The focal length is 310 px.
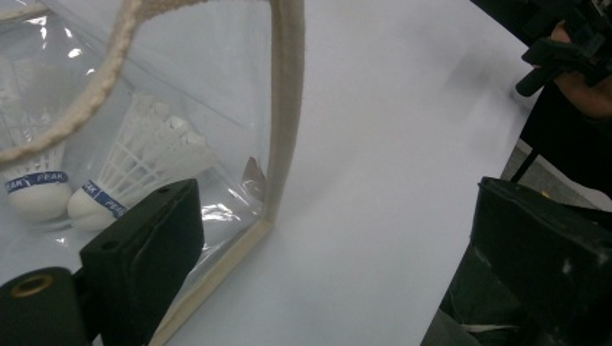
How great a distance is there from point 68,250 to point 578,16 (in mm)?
480

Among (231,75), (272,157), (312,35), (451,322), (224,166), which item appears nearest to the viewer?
(272,157)

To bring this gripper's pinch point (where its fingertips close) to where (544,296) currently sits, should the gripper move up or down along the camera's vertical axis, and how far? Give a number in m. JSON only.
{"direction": "down", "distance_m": 0.020}

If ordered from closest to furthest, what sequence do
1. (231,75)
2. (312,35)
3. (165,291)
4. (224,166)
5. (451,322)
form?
(165,291) → (224,166) → (231,75) → (312,35) → (451,322)

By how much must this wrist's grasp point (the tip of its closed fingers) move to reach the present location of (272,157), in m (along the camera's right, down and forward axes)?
(-0.025, -0.014, 0.031)

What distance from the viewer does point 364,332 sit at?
0.210 meters

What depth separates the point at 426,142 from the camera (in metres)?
0.319

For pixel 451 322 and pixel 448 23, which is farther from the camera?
pixel 448 23

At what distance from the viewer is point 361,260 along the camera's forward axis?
234mm

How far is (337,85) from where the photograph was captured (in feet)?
1.032

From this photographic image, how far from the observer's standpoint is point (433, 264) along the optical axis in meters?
0.253

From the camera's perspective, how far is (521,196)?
7.9 cm

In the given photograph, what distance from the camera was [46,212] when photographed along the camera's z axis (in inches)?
6.53

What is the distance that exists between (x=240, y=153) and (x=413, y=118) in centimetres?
19.0

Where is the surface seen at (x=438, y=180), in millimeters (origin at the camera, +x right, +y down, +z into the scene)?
(126, 8, 299)

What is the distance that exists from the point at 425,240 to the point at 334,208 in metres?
0.084

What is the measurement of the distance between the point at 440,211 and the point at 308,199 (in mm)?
127

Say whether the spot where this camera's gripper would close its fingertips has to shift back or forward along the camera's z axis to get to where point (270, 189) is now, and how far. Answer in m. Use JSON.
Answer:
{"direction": "forward", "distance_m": 0.059}

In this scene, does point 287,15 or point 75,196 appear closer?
point 287,15

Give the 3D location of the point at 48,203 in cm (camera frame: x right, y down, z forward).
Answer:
(-13.7, 1.6, 16.4)

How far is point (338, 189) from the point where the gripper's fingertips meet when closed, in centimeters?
14.4

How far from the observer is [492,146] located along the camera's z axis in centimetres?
35.0

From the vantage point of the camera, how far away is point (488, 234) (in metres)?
0.085

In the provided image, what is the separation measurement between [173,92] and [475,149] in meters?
0.305

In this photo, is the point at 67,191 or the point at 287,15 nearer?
the point at 287,15

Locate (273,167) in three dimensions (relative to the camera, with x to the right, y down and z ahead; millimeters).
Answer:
(-16, -2, 150)
